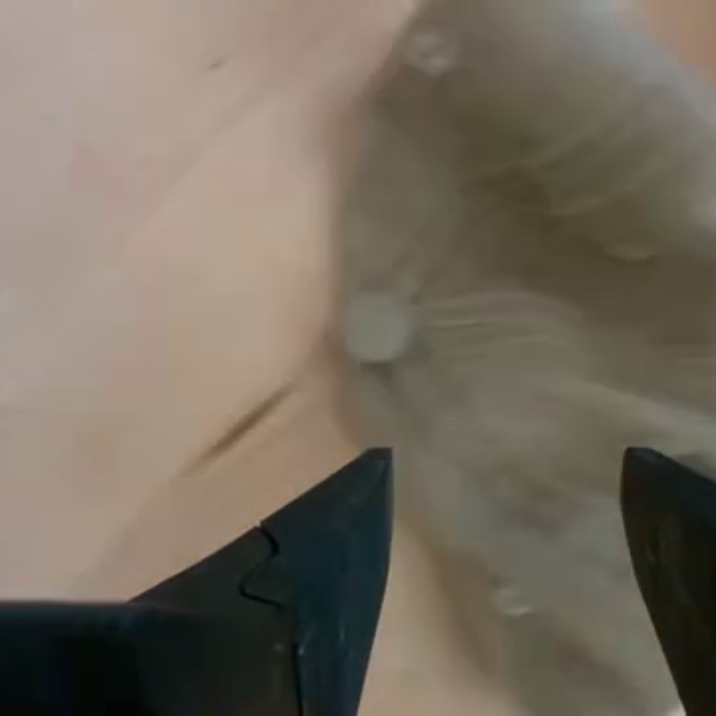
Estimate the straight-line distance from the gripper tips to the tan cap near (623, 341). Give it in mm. 81 mm
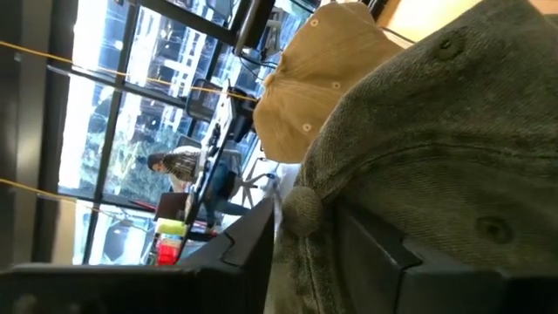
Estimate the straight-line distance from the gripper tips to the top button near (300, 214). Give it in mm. 12 mm
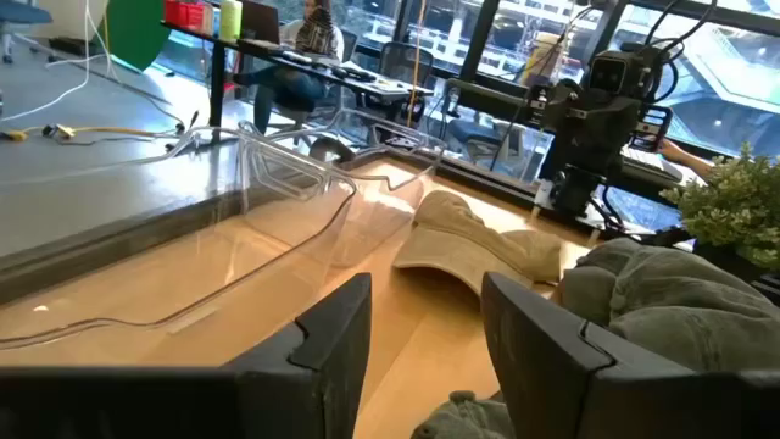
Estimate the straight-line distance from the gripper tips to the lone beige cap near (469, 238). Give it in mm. 336 mm
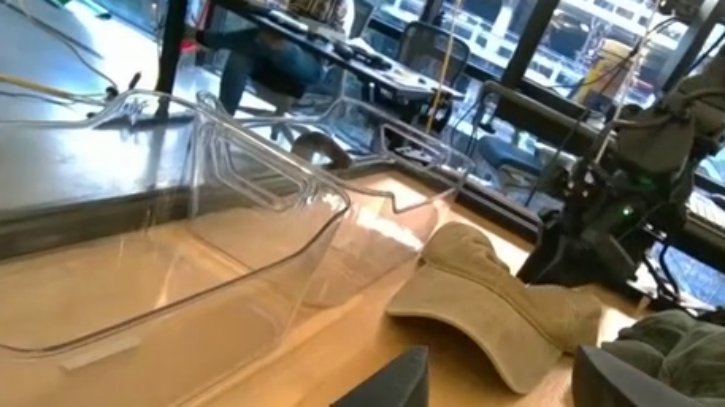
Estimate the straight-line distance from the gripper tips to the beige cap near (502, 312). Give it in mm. 313 mm
